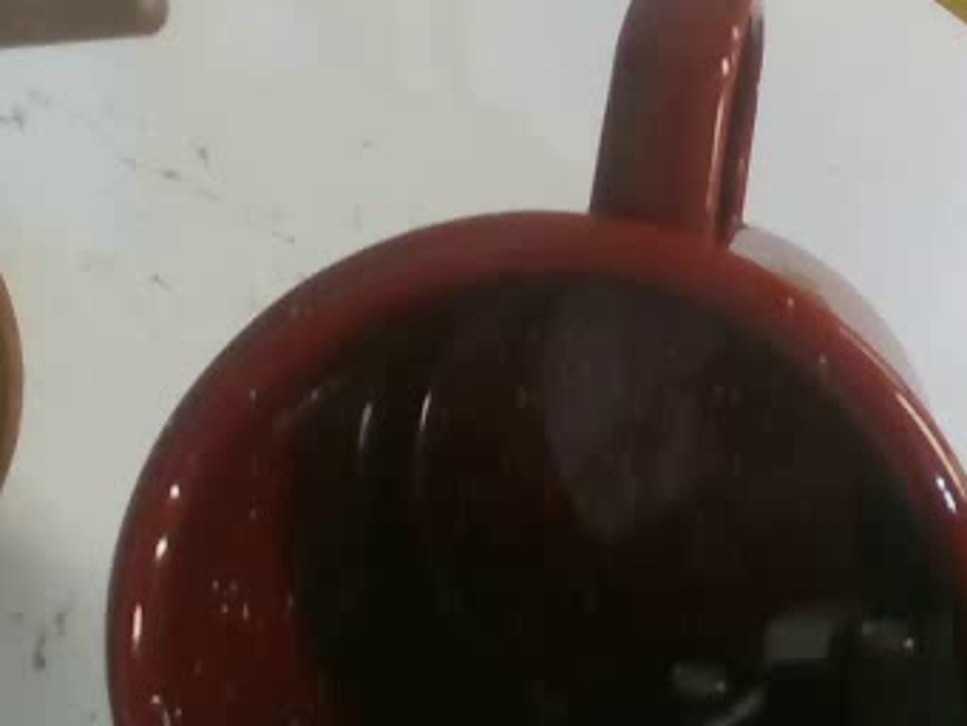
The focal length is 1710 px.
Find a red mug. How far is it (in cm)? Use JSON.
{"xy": [526, 463], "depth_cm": 22.4}
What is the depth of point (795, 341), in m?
0.162
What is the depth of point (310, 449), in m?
0.202
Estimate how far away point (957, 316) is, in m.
0.544
